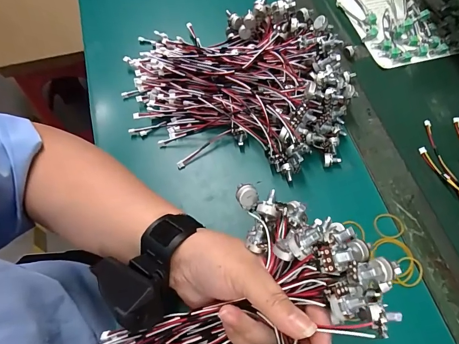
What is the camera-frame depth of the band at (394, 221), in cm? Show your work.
Opposite edges: (373, 226), (404, 226)
Real size parallel to the image plane: about 3.4 cm
Apparent size = 404 - 373 = 31 px
Focal length: about 320 px
Depth = focal length * real size / apparent size = 320 * 3.4 / 31 = 35.1 cm
